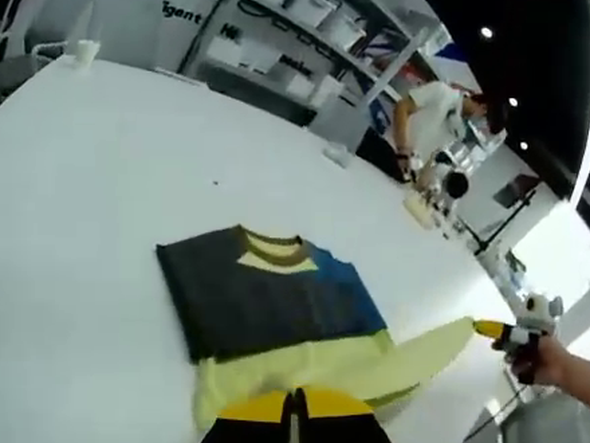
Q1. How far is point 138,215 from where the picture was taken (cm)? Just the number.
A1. 33.5

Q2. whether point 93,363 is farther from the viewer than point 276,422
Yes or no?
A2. Yes

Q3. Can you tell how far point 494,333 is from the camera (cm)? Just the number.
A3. 31.8

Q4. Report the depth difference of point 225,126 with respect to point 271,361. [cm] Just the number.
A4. 43.6

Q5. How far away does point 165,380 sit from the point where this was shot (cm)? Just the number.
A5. 20.9

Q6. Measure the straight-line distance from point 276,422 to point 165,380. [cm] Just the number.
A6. 19.6

